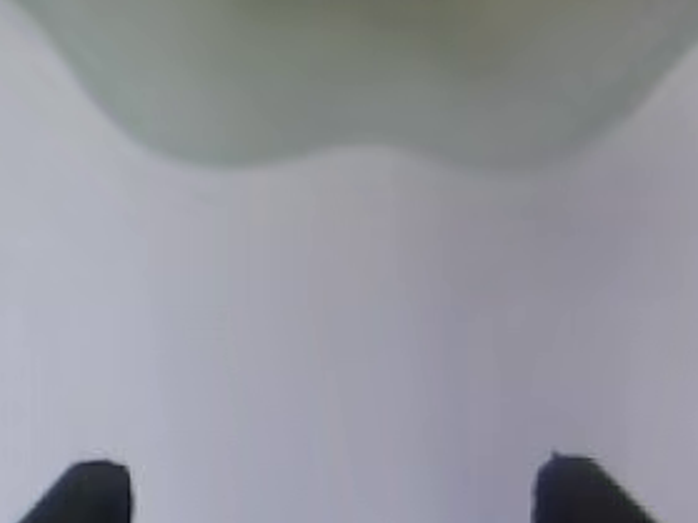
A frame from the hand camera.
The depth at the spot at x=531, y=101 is 30 cm.
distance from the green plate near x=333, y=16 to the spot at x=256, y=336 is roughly 8 cm
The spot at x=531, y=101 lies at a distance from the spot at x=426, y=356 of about 7 cm.
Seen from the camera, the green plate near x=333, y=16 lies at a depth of 29 cm.
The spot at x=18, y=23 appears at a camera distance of 28 cm.
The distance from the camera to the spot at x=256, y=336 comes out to 30 cm.
